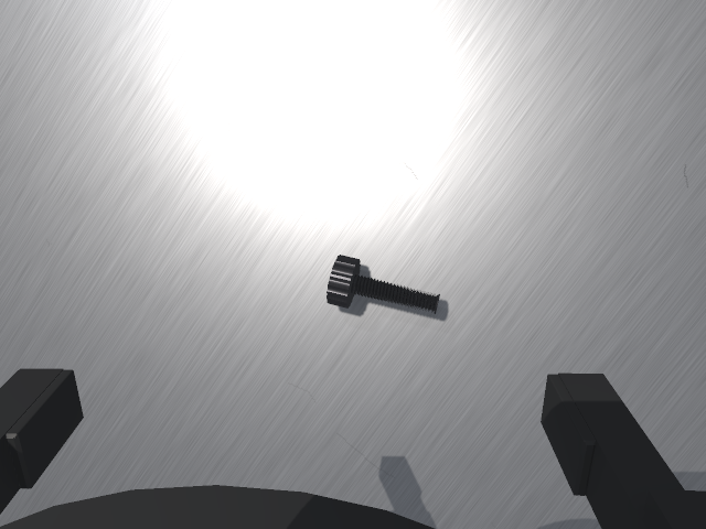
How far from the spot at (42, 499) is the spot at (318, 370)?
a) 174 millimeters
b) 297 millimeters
a

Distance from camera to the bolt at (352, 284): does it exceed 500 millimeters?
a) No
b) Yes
a

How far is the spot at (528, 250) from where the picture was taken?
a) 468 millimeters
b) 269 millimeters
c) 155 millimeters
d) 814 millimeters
b

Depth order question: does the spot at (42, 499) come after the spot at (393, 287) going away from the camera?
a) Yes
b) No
a

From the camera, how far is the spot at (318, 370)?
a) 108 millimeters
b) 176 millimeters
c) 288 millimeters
c

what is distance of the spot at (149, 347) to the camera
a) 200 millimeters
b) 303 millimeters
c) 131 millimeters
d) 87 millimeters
b

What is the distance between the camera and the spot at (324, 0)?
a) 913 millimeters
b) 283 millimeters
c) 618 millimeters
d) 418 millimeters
b

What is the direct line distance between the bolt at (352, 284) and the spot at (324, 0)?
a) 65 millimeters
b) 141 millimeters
b

